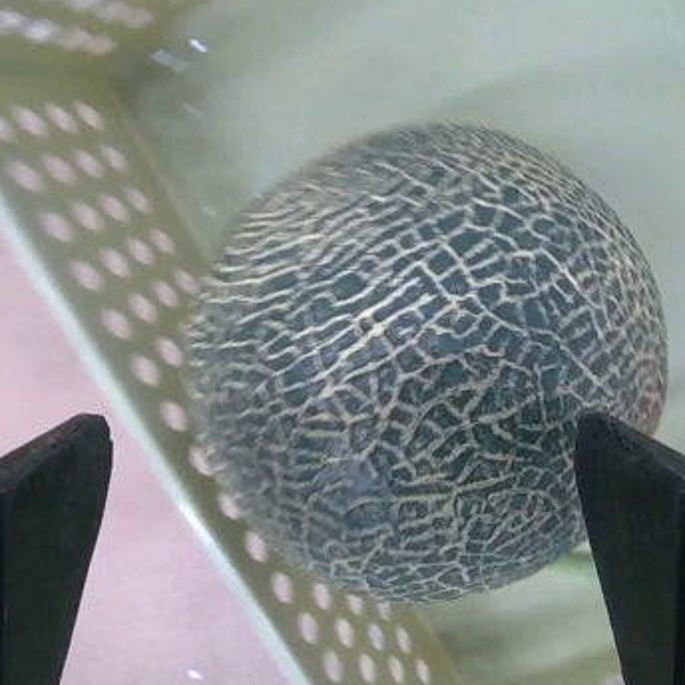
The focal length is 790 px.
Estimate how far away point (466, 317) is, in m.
0.147
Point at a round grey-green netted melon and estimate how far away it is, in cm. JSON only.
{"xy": [411, 319], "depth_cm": 14.7}
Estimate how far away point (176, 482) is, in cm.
20.6
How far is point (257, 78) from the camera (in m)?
0.252
